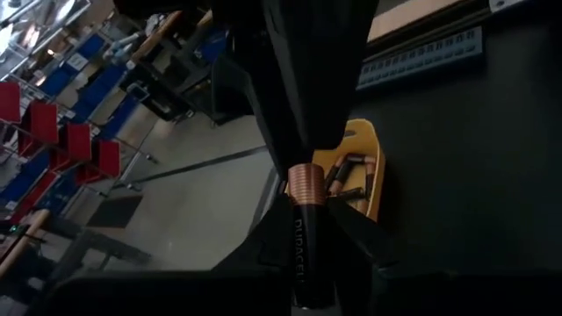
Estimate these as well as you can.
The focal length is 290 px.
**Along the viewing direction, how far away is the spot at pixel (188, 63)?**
128.2 inches.

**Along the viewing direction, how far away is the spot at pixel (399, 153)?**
13.8 inches.

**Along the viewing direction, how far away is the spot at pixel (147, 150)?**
165.5 inches.

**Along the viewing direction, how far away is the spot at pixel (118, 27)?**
170.4 inches.

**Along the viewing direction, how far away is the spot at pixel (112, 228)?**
128.2 inches.

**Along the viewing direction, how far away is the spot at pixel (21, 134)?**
116.0 inches.

